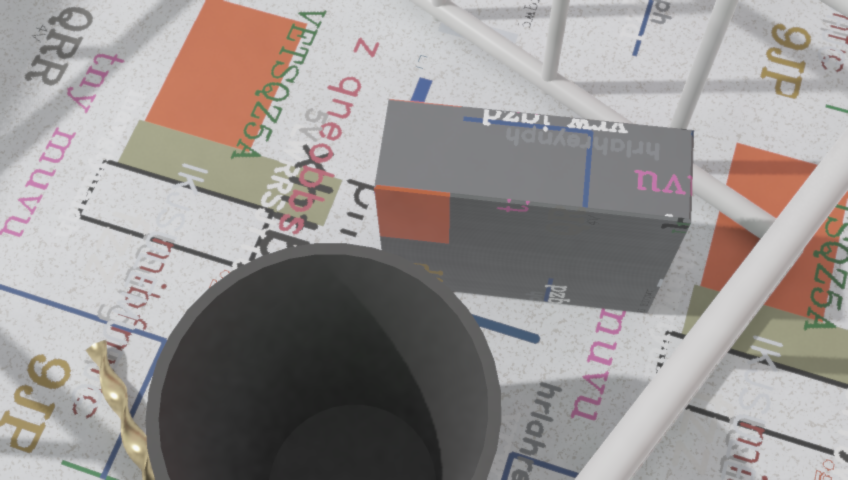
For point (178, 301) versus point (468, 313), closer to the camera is point (468, 313).
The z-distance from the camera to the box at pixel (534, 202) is 0.295 m.
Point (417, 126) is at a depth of 0.305 m.
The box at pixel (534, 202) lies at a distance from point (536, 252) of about 0.031 m.
